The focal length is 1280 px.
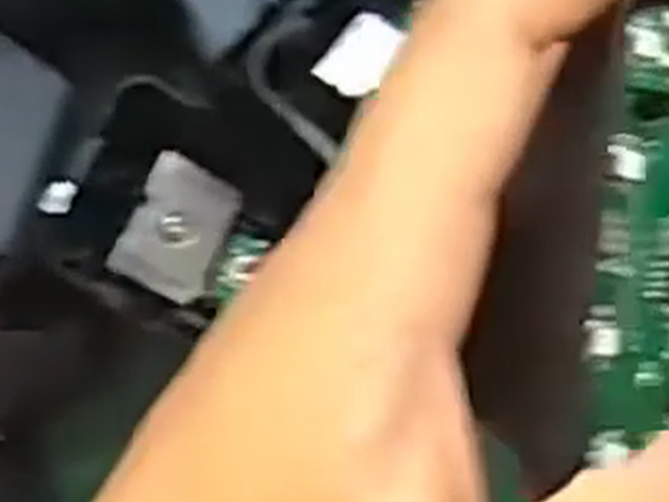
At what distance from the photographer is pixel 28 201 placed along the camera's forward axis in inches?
9.12

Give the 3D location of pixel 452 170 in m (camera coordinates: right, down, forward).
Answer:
(0.014, -0.010, 0.153)

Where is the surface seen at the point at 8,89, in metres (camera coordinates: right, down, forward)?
(-0.061, -0.030, 0.237)

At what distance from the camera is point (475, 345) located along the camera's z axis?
15.5cm

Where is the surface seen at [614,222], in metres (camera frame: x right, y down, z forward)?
(0.034, -0.004, 0.164)

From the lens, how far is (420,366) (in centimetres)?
15.1

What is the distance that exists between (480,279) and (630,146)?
0.027m

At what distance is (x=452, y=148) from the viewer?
0.154 m

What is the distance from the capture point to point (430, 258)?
0.152 m

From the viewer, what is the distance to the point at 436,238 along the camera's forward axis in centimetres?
15.3

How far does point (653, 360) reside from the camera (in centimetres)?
16.6

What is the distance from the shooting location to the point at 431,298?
153 millimetres

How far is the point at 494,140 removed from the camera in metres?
0.155

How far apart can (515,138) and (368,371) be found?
3.3 centimetres

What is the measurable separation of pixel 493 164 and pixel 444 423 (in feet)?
0.102
